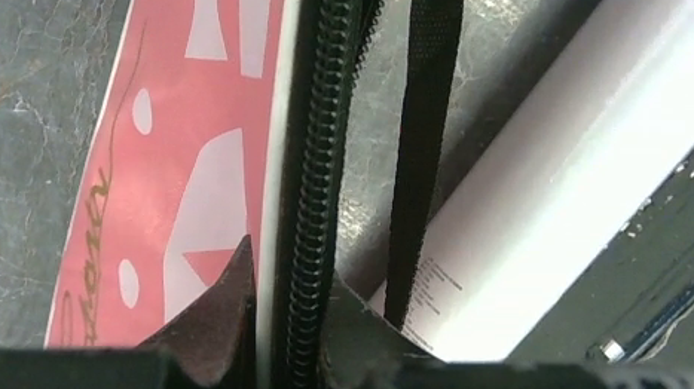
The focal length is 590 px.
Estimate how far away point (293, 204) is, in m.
0.089
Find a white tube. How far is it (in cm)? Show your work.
Pixel: (662, 57)
Edge pixels: (560, 58), (684, 154)
Apparent size = √((684 − 560)² + (154 − 58)²) = 157 px
Actual size ≈ 6.2 cm
Distance = focal length × actual size ÷ apparent size = 590 × 6.2 ÷ 157 = 23.3 cm
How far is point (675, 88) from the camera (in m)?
0.223
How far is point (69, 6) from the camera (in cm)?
26.2
